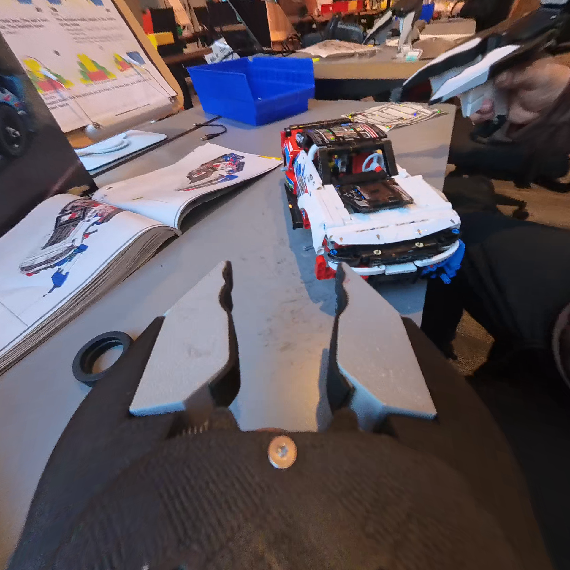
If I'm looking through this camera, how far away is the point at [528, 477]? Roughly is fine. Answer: 20 cm
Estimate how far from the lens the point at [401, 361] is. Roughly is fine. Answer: 7 cm
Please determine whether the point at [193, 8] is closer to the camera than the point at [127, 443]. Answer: no
